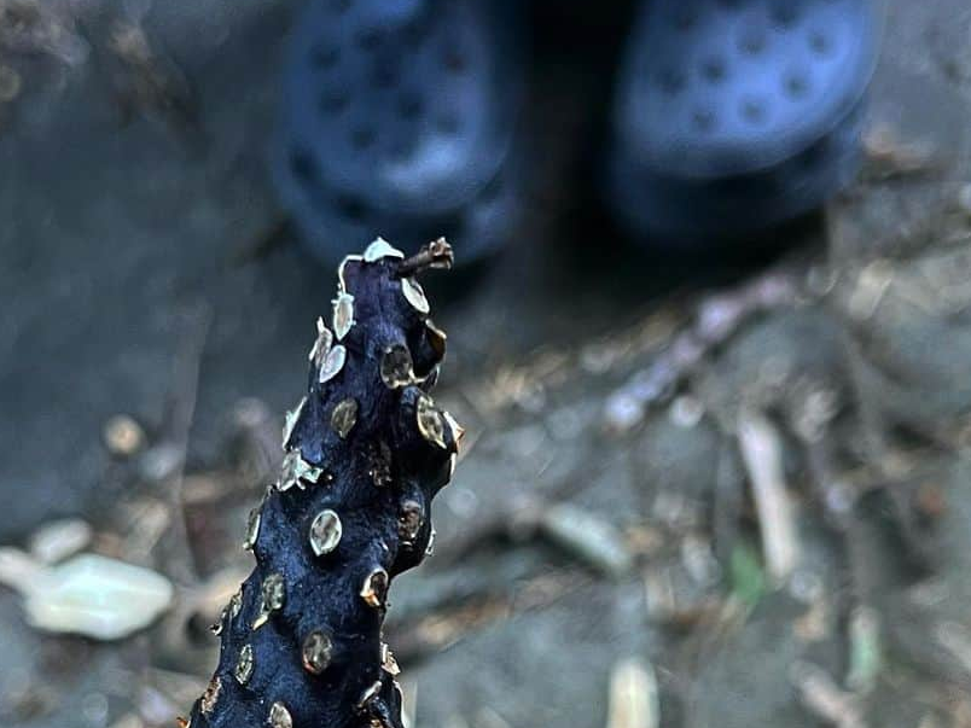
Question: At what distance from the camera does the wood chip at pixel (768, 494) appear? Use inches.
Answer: 27.7 inches

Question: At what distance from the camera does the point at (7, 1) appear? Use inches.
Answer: 32.3 inches

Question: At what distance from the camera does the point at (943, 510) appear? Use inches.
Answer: 27.3 inches

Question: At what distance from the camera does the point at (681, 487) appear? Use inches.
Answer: 27.9 inches

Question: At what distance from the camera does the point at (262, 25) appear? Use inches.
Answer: 32.0 inches

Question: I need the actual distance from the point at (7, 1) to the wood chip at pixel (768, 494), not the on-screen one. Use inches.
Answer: 13.2 inches

